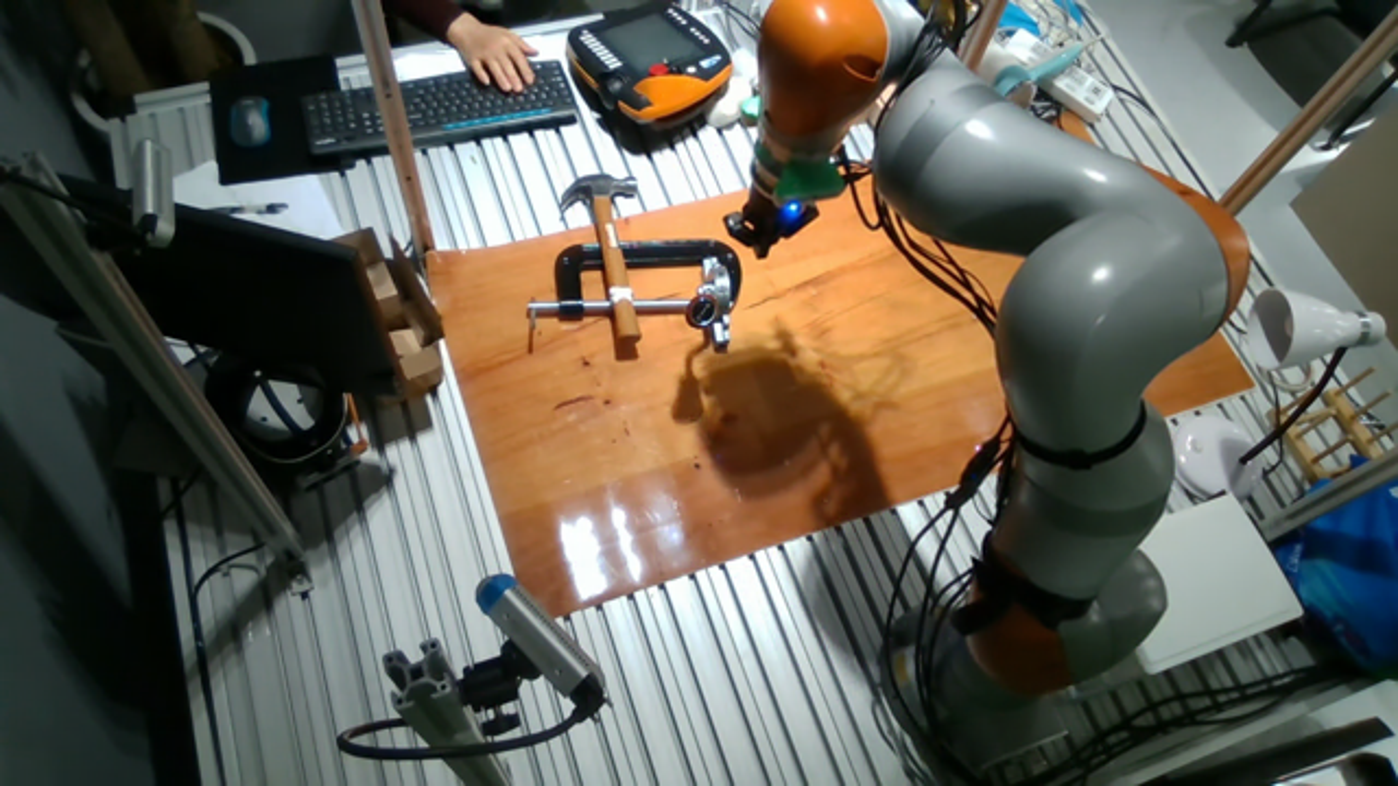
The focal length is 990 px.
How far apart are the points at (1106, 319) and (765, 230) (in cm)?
59.6
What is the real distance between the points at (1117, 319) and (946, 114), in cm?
24.1
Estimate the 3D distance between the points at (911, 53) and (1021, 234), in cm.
25.5
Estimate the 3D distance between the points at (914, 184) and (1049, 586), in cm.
38.6
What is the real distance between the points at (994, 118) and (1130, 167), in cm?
11.6
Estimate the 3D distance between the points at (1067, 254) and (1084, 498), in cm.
22.6
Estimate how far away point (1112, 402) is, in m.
0.758
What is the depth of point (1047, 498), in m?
0.878
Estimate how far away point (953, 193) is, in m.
0.839
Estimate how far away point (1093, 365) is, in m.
0.732
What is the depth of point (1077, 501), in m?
0.856
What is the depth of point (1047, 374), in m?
0.749
